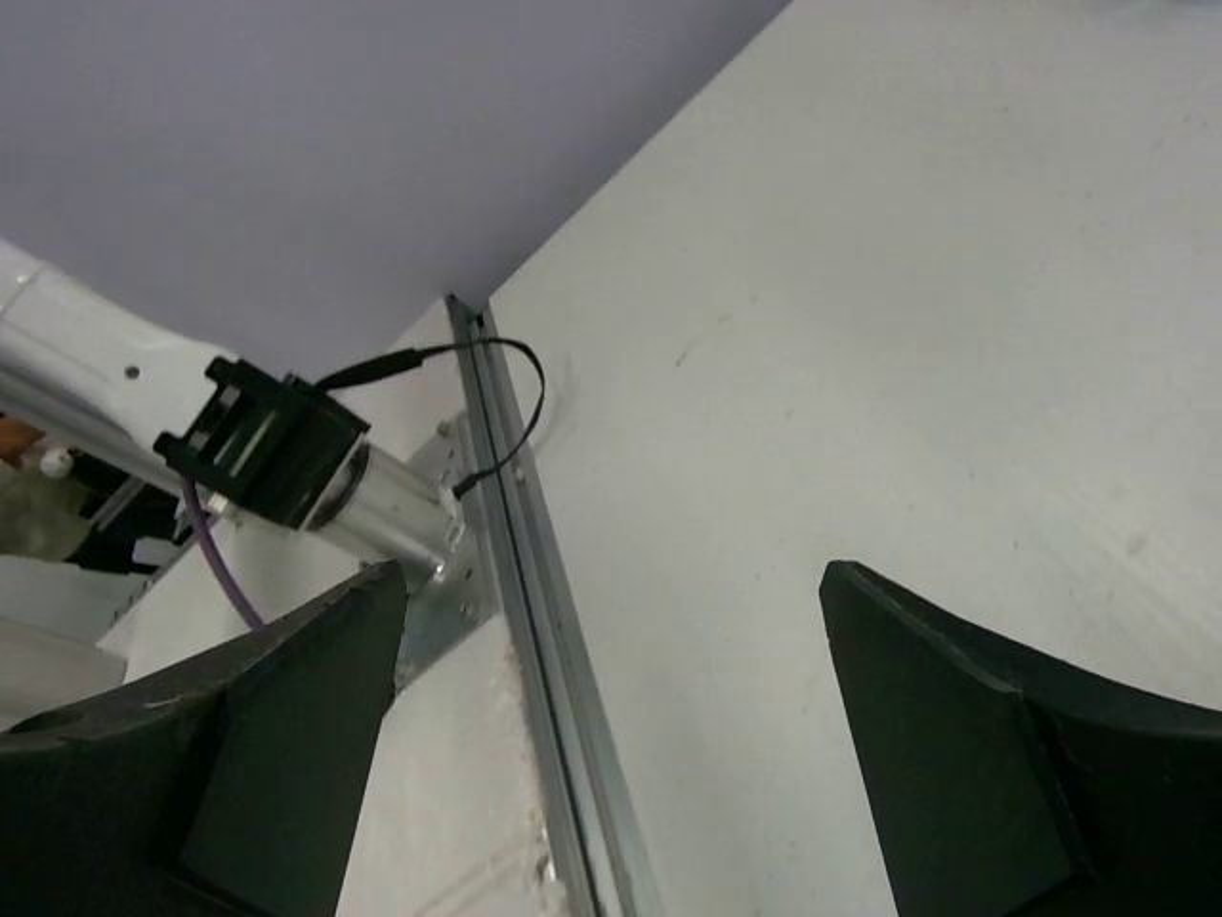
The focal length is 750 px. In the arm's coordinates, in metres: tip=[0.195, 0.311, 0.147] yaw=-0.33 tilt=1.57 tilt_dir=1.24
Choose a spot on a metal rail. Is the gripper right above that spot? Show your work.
Metal rail: pixel (547, 610)
Going straight down, the gripper lands at: (918, 787)
Error right in the picture ≈ -0.168 m
Error up in the picture ≈ 0.127 m
Picture right, in the arm's axes = (cos(yaw), sin(yaw)) = (cos(-0.33), sin(-0.33)) = (0.946, -0.324)
Picture up, in the arm's axes = (-sin(yaw), cos(yaw)) = (0.324, 0.946)
Move = error right × picture right + error up × picture up = -0.168 × (0.946, -0.324) + 0.127 × (0.324, 0.946) = (-0.118, 0.175) m
New position = tip + move = (0.195, 0.311) + (-0.118, 0.175) = (0.077, 0.486) m
Length of the move = √((-0.118)² + 0.175²) = 0.211 m
Lined up (within 0.02 m)? 0.211 ≥ 0.02, so no
